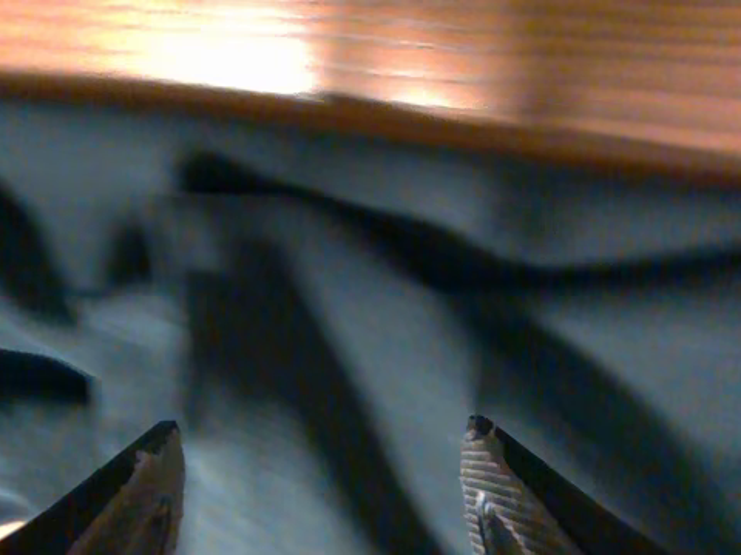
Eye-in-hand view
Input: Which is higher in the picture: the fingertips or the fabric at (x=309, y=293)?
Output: the fabric at (x=309, y=293)
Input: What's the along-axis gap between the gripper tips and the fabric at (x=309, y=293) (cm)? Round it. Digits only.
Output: 4
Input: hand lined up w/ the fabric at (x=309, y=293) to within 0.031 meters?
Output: yes
